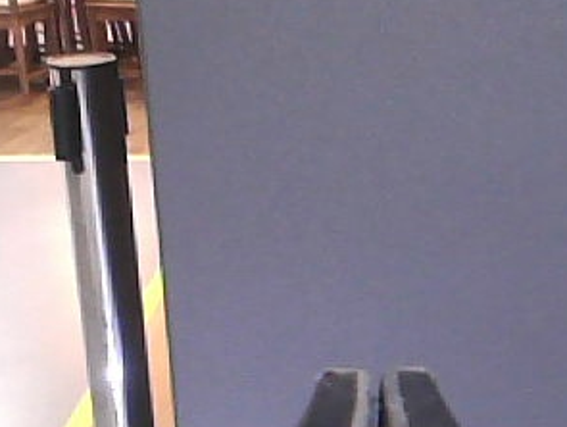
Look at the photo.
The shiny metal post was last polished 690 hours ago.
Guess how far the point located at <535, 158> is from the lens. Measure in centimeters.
48.8 cm.
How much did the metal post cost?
Can't tell from the photo.
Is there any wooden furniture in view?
Yes, at the top left.
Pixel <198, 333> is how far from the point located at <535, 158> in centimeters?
20.9 cm.
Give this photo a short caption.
Shiny post beside a plain panel
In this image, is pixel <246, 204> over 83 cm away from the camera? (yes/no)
No.
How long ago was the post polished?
The post was last polished 690 hours ago.
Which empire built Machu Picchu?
The Inca Empire
